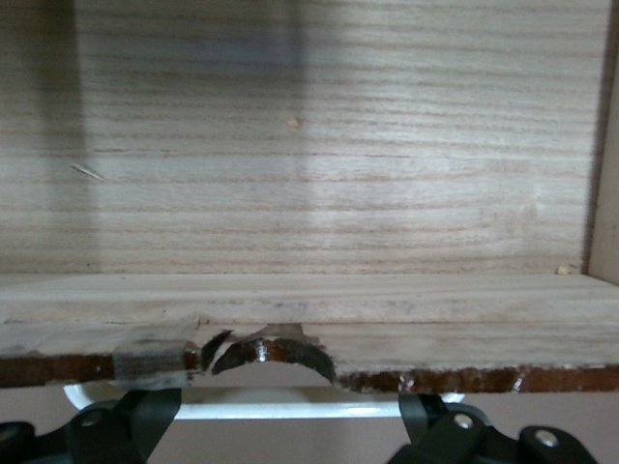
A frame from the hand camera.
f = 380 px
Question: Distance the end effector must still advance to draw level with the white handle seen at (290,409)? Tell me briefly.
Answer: Approximately 3.3 cm.

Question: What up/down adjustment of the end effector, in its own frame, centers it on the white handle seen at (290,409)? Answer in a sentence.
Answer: Offset is 3.4 cm down.

